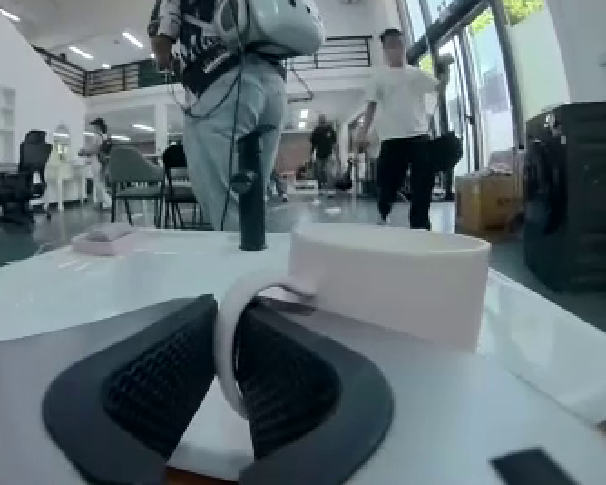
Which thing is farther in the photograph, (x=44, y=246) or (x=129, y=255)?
(x=44, y=246)

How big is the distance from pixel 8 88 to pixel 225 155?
4.059 metres

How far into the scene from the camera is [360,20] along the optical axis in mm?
4856

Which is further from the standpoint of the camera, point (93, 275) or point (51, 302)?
point (93, 275)

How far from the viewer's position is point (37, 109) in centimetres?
248.8

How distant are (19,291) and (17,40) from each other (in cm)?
470.4

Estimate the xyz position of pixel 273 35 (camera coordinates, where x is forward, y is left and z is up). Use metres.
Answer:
(0.609, 0.054, 0.558)

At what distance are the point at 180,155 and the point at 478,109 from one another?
348.7 cm

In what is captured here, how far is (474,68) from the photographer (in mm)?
2872

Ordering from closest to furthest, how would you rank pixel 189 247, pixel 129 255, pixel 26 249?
pixel 129 255
pixel 189 247
pixel 26 249

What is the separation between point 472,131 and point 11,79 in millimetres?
6264

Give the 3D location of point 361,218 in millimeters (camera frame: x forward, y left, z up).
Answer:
(3245, -678, 255)

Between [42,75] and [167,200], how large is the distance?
370.4 centimetres

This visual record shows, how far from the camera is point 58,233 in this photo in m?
2.044

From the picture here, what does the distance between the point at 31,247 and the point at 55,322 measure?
7.693 feet

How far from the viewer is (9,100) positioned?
1.940 m

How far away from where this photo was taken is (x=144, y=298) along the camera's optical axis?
25.5 centimetres

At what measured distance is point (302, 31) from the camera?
0.650 m

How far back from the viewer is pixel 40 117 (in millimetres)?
2600

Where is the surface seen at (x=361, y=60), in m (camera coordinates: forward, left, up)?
(5.109, -1.466, 3.722)

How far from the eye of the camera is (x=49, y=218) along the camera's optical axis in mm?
2530

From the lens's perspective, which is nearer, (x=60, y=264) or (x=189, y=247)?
(x=60, y=264)

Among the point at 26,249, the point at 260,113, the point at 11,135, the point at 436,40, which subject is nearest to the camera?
the point at 260,113
